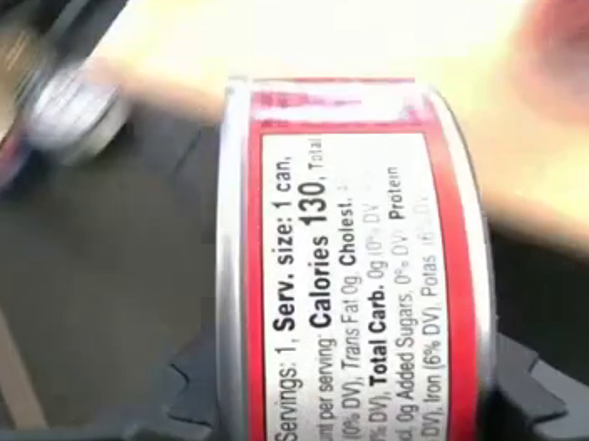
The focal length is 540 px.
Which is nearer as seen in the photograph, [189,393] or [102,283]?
[189,393]

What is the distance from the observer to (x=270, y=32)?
330 millimetres

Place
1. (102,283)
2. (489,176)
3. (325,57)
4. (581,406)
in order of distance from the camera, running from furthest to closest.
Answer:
(102,283), (325,57), (489,176), (581,406)

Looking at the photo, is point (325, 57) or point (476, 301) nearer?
point (476, 301)

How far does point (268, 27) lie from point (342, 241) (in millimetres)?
291

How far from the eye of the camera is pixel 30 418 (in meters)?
0.42

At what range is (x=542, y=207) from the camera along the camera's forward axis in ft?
0.83

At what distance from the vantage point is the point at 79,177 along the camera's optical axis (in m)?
0.50

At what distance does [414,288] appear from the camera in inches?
2.65

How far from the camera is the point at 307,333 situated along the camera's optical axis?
0.215 feet

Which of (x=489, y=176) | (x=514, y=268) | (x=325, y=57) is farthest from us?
(x=514, y=268)

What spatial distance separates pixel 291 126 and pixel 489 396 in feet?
0.15

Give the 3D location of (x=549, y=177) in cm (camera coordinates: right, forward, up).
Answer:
(12.1, 25.9, 2.0)

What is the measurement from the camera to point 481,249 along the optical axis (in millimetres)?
70

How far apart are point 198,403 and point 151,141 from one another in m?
0.46

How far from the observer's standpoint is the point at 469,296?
6.8 centimetres

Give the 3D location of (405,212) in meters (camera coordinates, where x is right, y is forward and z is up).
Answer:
(0.014, 0.071, 0.001)

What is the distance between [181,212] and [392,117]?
15.68 inches

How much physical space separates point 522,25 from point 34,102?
0.42m

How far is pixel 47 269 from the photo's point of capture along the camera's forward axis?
46.8 centimetres

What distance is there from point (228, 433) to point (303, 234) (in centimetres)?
2.6

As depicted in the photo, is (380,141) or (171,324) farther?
(171,324)

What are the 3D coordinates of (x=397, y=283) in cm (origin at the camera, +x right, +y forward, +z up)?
(1.3, 6.7, -0.8)
